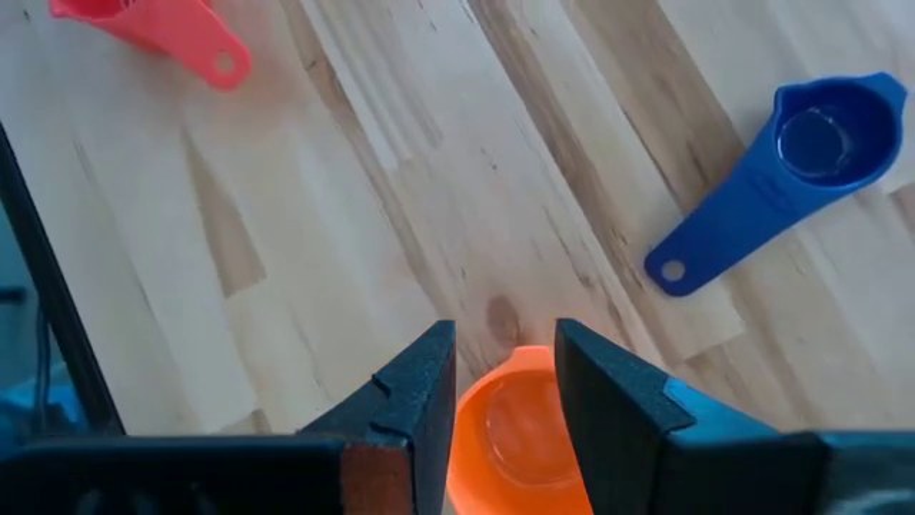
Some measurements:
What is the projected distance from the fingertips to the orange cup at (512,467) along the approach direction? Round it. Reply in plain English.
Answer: 10 cm along the approach axis.
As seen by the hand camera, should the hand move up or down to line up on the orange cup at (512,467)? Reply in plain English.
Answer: Shift down, then it points at the orange cup at (512,467).
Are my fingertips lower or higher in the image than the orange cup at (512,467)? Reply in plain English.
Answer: The fingertips are higher in the image.
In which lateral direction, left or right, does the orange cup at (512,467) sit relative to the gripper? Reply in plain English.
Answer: That's right.
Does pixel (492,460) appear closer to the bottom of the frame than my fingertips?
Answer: Yes.
